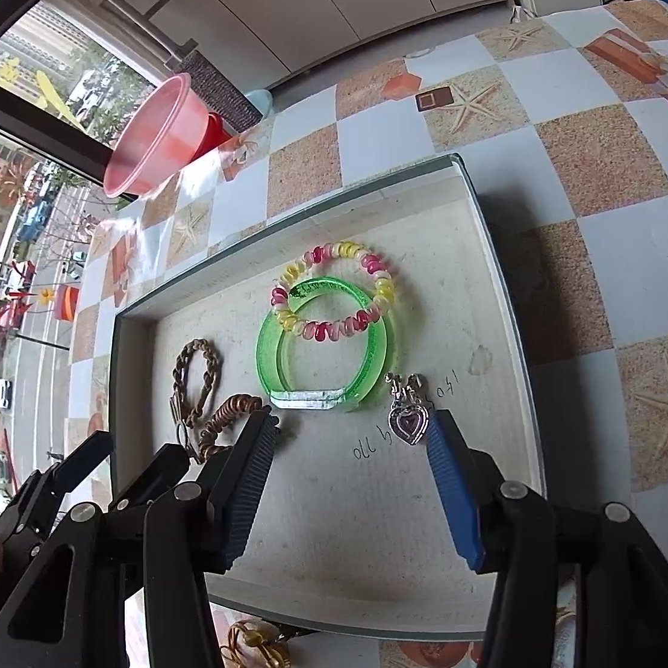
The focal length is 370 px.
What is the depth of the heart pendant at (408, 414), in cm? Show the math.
True size ~ 2.9 cm
Edge pixels: (406, 382), (410, 445)
Size in pixels = sqrt((410 - 406)**2 + (445 - 382)**2) = 63 px
Distance from the camera = focal length * true size / size in pixels = 370 * 2.9 / 63 = 17.0 cm
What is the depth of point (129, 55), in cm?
86.1
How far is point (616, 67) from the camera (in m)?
0.147
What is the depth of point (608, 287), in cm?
14.0
